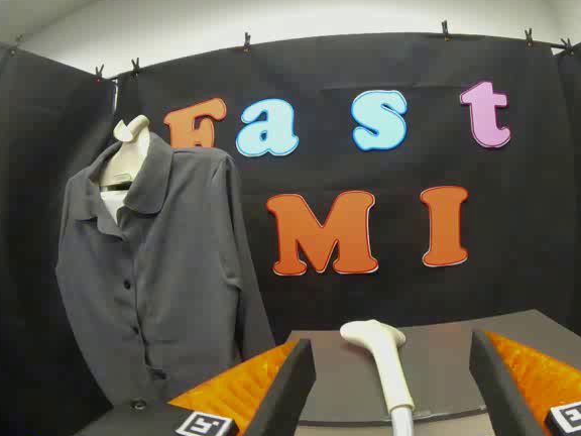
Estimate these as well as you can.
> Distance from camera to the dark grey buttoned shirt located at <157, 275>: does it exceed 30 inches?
no
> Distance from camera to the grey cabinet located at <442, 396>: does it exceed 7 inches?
yes
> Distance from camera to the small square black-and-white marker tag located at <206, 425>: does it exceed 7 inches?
no
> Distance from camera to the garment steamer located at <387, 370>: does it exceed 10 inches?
yes
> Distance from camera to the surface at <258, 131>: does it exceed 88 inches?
no
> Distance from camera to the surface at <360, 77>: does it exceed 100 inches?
no
